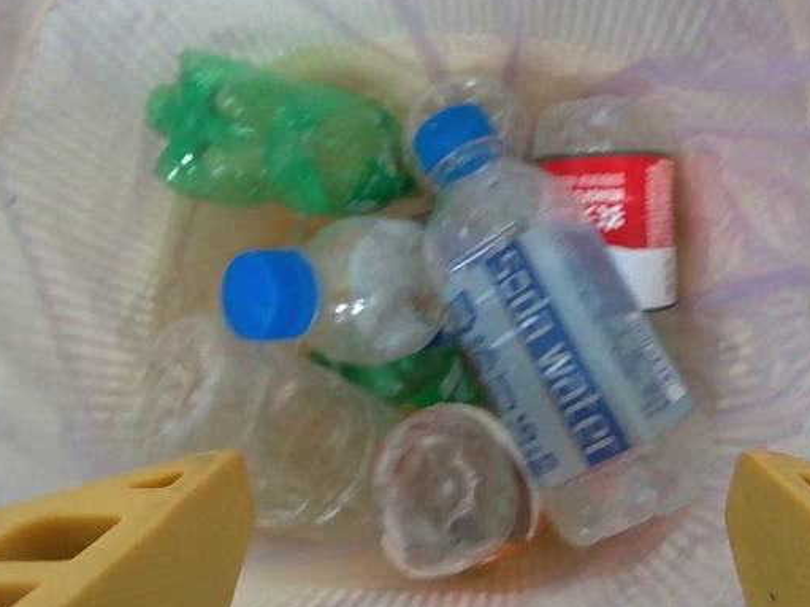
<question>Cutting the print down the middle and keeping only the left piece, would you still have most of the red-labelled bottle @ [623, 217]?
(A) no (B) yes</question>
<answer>A</answer>
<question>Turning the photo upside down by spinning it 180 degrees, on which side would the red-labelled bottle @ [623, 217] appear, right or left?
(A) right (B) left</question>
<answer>B</answer>
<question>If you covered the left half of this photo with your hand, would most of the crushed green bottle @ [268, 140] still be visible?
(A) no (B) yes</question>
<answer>A</answer>
